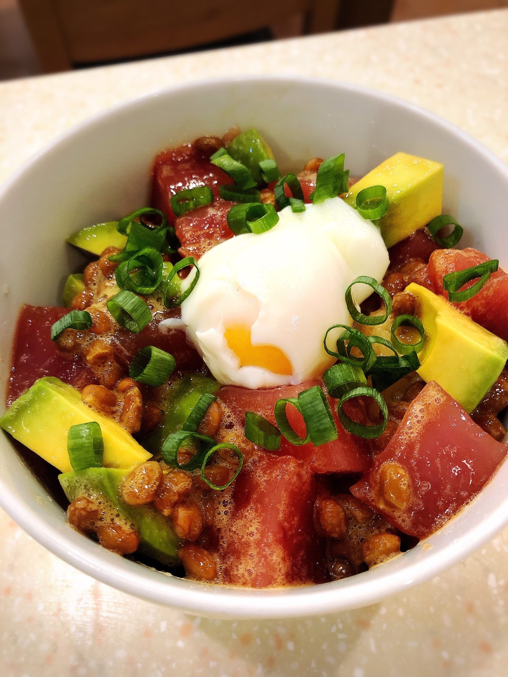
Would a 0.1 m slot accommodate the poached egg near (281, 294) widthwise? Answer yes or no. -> yes
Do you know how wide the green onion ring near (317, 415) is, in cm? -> 1.1 cm, roughly.
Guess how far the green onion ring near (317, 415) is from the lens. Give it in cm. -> The camera is 19.1 cm from the green onion ring near (317, 415).
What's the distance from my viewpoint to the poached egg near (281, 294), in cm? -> That's 21.4 cm.
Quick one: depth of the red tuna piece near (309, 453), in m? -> About 0.195 m from the camera.
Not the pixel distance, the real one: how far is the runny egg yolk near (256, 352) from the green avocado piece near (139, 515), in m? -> ~0.054 m
